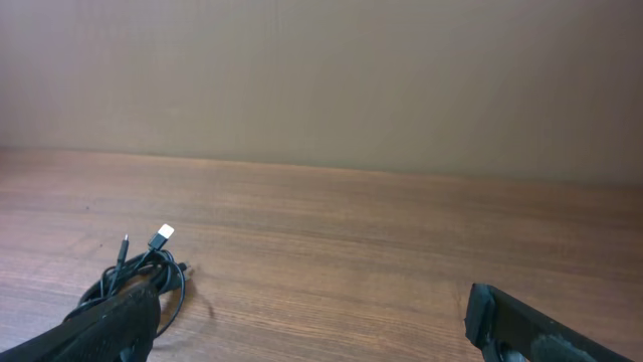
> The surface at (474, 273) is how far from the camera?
Somewhere near 36.7 cm.
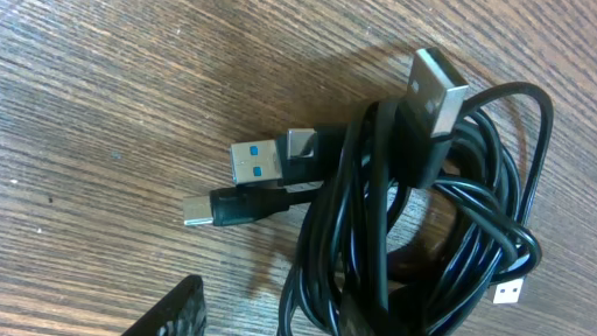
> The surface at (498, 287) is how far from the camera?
Somewhere near 17.4 cm.
